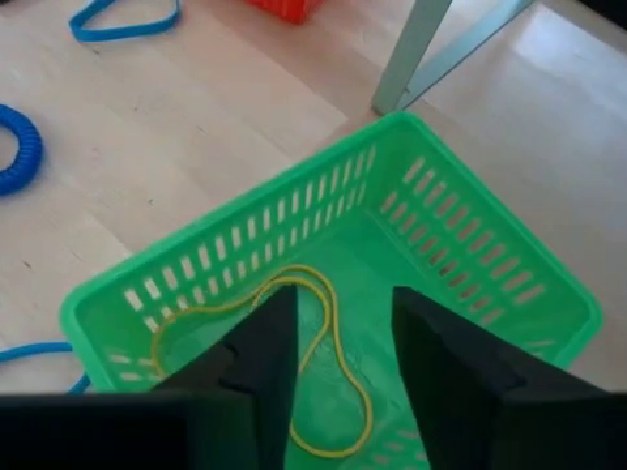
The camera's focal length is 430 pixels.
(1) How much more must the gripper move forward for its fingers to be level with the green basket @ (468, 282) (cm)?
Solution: Approx. 8.0 cm.
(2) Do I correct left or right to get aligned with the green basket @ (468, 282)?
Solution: Right.
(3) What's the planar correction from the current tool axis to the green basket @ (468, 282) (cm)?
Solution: Right 6.2 cm; down 3.5 cm.
